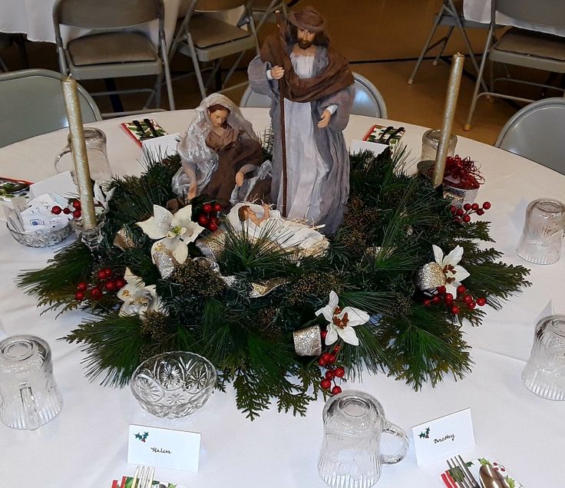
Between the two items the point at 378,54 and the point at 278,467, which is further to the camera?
the point at 378,54

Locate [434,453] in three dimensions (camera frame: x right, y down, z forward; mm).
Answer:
(211, 291, 926)

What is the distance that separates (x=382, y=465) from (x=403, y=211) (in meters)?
0.50

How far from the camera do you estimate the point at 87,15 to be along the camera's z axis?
2.65 m

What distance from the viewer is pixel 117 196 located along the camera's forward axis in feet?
4.35

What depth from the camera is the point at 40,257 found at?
129 centimetres

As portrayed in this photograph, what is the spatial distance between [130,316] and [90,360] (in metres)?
0.09

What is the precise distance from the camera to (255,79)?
3.72 feet

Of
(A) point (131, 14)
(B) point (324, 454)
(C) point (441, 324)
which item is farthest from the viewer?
(A) point (131, 14)

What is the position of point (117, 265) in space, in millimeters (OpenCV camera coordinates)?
(-290, 37, 1176)

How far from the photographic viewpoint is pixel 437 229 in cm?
127

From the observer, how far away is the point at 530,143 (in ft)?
6.24

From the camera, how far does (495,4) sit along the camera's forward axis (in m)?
3.06

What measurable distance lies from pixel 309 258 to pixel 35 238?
0.55m

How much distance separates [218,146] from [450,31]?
310 cm

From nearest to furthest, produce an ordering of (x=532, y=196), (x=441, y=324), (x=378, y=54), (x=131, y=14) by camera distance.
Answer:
(x=441, y=324) → (x=532, y=196) → (x=131, y=14) → (x=378, y=54)

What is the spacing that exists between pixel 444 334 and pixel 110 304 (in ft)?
1.83

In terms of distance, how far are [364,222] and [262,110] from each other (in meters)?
0.81

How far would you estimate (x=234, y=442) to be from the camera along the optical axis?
0.94 metres

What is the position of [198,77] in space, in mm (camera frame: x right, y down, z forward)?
(-396, -784, 3150)

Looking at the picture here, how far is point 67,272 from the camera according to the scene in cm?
119

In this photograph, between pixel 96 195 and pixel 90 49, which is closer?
pixel 96 195
